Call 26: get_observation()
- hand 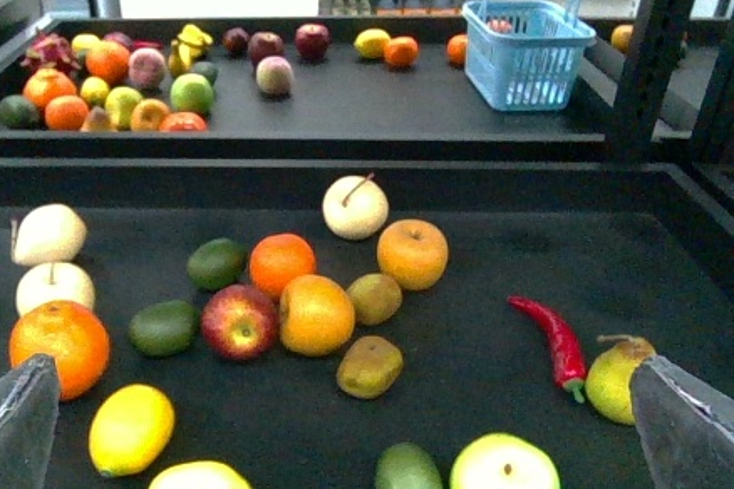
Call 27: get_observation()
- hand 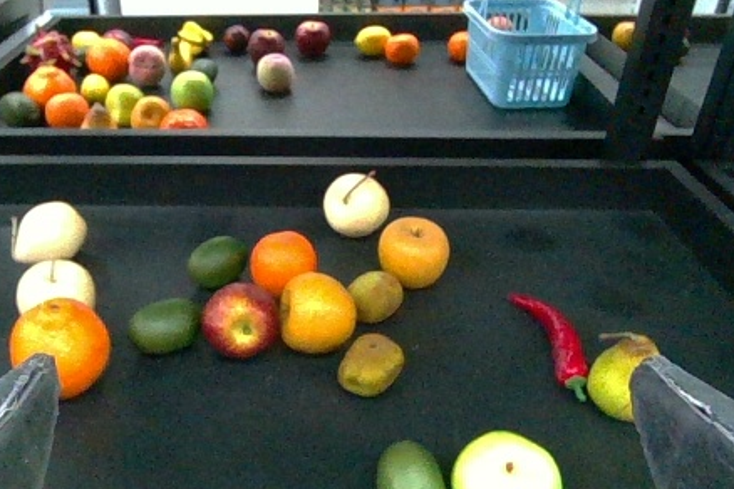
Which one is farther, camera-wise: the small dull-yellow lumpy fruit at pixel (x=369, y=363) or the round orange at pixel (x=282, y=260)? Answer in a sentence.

Ranking the small dull-yellow lumpy fruit at pixel (x=369, y=363) and the round orange at pixel (x=282, y=260) by depth, the farther comes out as the round orange.

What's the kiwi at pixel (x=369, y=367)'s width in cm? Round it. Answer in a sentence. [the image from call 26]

Side to side, the width of the kiwi at pixel (x=369, y=367) is about 6 centimeters.

